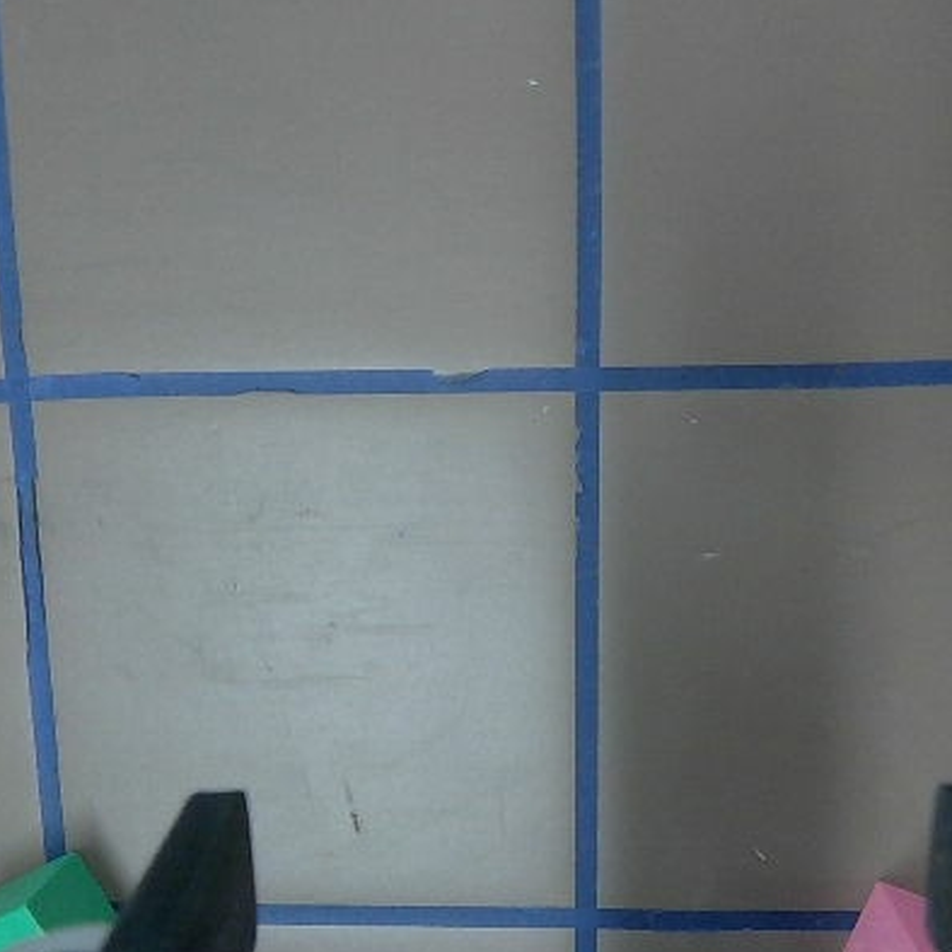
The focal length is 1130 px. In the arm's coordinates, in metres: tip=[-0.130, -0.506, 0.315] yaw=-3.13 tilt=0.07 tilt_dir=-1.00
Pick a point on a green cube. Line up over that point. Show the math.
Green cube: pixel (56, 897)
Going straight down, the gripper lands at: (580, 517)
Error right in the image: about -0.226 m
Error up in the image: about -0.161 m
Image right, in the arm's axes = (cos(yaw), sin(yaw)) = (cos(-3.13), sin(-3.13)) = (-1.000, -0.012)
Image up, in the arm's axes = (-sin(yaw), cos(yaw)) = (0.012, -1.000)
Move = error right * image right + error up * image up = -0.226 * (-1.000, -0.012) + (-0.161) * (0.012, -1.000) = (0.224, 0.164) m
Goal = tip + move = (-0.130, -0.506) + (0.224, 0.164) = (0.094, -0.342) m
Distance to move = sqrt(0.224^2 + 0.164^2) = 0.278 m
Already lined up (within 0.02 m)? 0.278 >= 0.02, so no
